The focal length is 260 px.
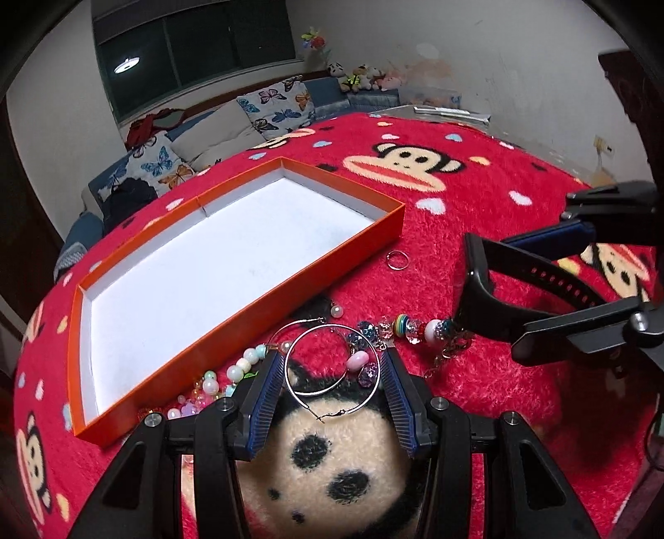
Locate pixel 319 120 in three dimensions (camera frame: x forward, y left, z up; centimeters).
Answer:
(177.1, 10.6, 138.8)

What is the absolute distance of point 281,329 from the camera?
0.517 feet

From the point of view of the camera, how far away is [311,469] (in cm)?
10.2

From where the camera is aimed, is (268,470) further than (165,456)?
Yes

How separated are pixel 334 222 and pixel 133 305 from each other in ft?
0.685

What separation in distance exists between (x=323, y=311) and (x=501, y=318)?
0.114 m

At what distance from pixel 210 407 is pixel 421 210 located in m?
0.234

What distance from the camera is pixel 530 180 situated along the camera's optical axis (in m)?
0.249

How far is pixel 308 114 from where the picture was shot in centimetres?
166.8

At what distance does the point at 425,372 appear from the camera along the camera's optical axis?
0.128 metres

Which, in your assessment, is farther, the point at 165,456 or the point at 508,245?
the point at 508,245

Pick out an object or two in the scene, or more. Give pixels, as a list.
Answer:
- hoop earring (332, 365)

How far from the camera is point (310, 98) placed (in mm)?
1659

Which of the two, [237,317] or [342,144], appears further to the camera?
[342,144]

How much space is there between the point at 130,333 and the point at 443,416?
0.756 feet

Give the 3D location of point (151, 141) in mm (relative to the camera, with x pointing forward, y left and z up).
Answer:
(1119, 1164, 945)

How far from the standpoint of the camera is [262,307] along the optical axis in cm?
14.1

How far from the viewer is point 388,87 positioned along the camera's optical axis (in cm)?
158.5
